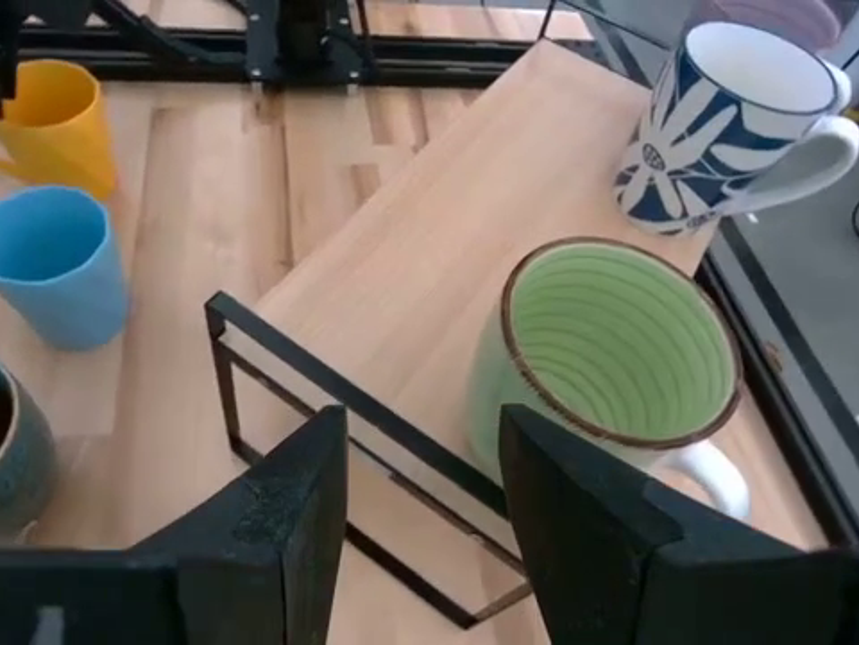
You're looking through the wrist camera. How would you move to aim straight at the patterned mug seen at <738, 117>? Move the gripper 18.1 cm to the right and 5.2 cm up.
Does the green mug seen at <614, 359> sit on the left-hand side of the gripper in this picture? no
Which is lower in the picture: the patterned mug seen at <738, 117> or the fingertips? The fingertips are lower in the picture.
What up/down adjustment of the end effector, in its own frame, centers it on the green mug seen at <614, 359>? In gripper coordinates, the vertical correction needed to align with the green mug seen at <614, 359> is 4.8 cm down.
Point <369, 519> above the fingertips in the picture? No.
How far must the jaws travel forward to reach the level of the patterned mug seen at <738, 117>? 22.6 cm forward.
